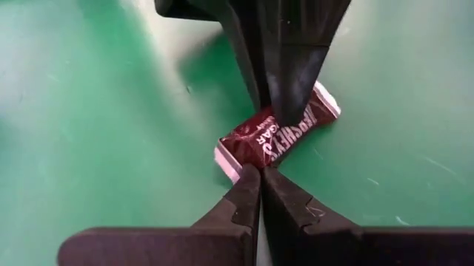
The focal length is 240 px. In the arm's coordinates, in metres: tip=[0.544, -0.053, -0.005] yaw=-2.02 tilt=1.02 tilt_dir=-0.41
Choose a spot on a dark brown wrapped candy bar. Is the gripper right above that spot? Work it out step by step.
Dark brown wrapped candy bar: pixel (275, 137)
Spot straight below the gripper: (261, 177)
Gap right in the image ~ 0.007 m
Gap up in the image ~ 0.011 m
Image right, in the arm's axes = (cos(yaw), sin(yaw)) = (cos(-2.02), sin(-2.02)) = (-0.434, -0.901)
Image up, in the arm's axes = (-sin(yaw), cos(yaw)) = (0.901, -0.434)
Move = gap right * image right + gap up * image up = 0.007 * (-0.434, -0.901) + 0.011 * (0.901, -0.434) = (0.007, -0.011) m
Goal = tip + move = (0.544, -0.053) + (0.007, -0.011) = (0.551, -0.064) m
Length of the move = sqrt(0.007**2 + (-0.011)**2) = 0.013 m
Lined up (within 0.02 m)? 0.013 < 0.02, so yes
